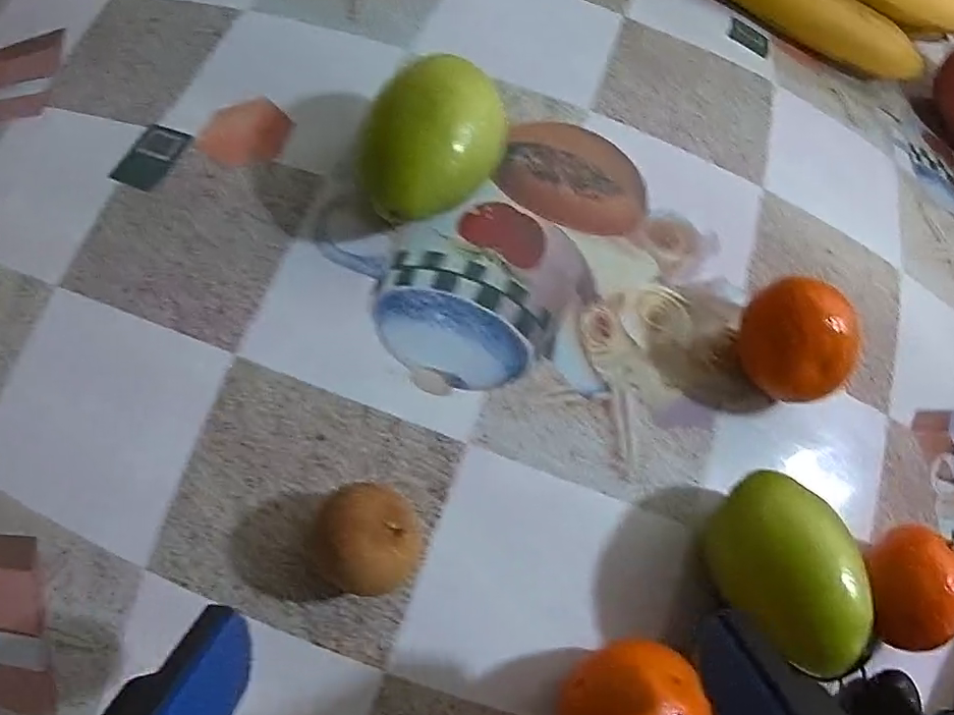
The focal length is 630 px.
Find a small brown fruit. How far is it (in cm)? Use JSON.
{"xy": [366, 539], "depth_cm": 13.1}
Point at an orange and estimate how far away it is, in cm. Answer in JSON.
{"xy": [633, 710], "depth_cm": 12.1}
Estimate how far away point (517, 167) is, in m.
0.183
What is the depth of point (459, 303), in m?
0.170
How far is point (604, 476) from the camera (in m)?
0.165
